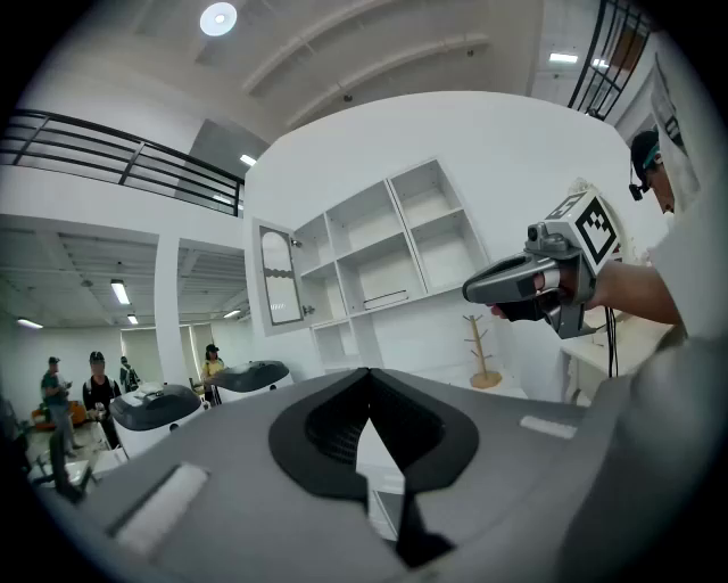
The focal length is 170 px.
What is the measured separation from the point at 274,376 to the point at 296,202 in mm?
1393

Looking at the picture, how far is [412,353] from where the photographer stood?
3.166ft

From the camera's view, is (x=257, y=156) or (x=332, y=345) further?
(x=257, y=156)

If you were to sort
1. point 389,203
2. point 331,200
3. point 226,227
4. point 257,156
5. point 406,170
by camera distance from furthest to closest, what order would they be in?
point 257,156 > point 226,227 > point 331,200 > point 389,203 > point 406,170

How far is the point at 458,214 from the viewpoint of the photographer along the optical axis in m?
0.689

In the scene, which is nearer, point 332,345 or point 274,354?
point 332,345

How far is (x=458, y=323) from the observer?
86.0 centimetres

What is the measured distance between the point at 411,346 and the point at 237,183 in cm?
296.3

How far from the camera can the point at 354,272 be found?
3.447ft

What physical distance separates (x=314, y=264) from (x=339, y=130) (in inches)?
48.20

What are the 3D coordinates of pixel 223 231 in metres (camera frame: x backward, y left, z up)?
(-1.537, 1.583, 0.647)

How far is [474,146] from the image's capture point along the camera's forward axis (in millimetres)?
752

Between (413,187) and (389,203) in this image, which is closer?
(413,187)

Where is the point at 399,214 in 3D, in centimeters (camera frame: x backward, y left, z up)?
(-75.9, -15.9, 35.3)

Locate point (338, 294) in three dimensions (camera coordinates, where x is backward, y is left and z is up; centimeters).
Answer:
(-117.0, 18.9, -3.2)

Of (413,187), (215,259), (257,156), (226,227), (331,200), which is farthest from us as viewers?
(257,156)

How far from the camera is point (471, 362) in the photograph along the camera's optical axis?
824 millimetres

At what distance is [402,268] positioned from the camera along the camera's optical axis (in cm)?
98.8

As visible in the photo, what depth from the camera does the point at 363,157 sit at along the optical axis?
106.8 centimetres

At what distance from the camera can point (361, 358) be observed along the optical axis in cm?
83.9

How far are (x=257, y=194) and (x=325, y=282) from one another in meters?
1.508

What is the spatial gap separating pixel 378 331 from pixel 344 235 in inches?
25.87

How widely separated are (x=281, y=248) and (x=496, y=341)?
1.308m
